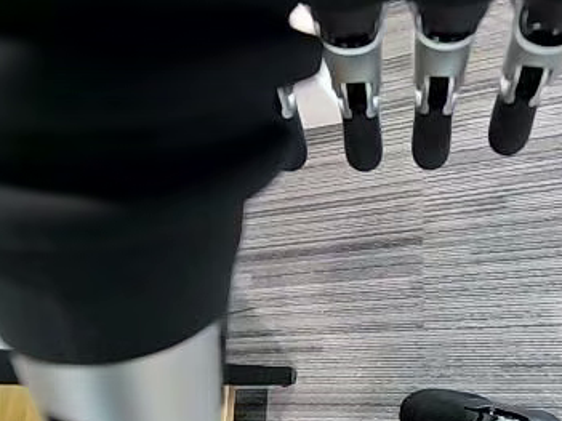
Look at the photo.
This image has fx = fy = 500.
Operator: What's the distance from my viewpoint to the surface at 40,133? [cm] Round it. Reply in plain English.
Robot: 5 cm from the camera.
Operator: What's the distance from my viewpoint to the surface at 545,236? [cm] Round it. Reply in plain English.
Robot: 54 cm from the camera.
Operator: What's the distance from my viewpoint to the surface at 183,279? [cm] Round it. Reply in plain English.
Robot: 6 cm from the camera.
